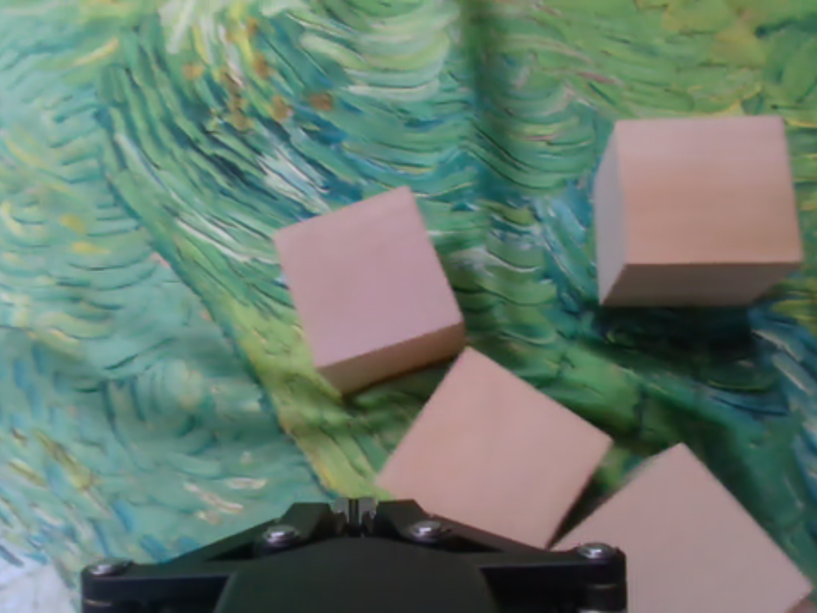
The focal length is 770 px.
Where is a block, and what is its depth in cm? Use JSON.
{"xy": [693, 184], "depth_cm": 28.4}
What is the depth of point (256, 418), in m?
0.339
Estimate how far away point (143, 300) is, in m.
0.361
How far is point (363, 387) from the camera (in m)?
0.334
